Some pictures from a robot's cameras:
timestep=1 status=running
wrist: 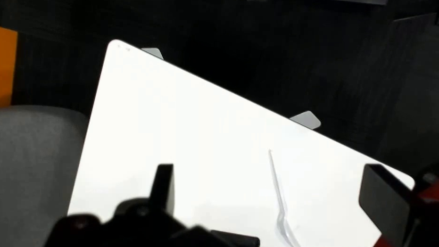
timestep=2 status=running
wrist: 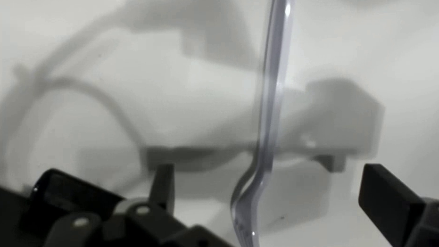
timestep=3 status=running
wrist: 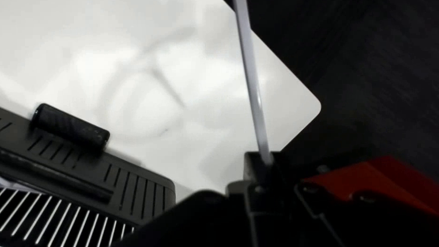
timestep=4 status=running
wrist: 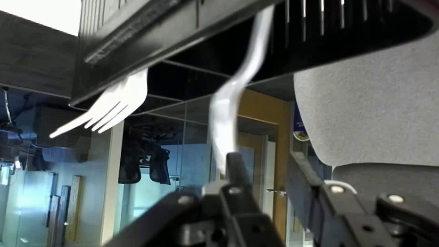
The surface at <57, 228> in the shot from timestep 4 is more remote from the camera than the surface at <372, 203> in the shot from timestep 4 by 204 in.
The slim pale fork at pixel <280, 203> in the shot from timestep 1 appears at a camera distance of 20 in.
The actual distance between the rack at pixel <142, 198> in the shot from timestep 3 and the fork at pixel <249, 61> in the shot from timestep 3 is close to 8 in.
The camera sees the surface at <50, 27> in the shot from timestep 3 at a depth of 13 in.
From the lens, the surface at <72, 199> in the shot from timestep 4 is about 216 in away.
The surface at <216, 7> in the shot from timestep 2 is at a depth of 6 in.
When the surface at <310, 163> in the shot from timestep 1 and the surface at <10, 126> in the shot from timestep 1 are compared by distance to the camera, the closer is the surface at <310, 163> in the shot from timestep 1.
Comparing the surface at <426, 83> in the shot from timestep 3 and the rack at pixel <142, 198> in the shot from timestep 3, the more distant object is the surface at <426, 83> in the shot from timestep 3.
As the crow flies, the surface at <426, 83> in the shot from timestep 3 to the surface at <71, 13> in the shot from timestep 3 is 46 in.
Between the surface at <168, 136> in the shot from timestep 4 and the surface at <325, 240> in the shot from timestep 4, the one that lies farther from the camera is the surface at <168, 136> in the shot from timestep 4.
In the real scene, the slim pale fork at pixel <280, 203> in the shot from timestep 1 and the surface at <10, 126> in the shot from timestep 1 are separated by 25 in, point to point.
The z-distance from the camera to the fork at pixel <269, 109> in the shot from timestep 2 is 7 in.
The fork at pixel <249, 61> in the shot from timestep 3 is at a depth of 6 in.
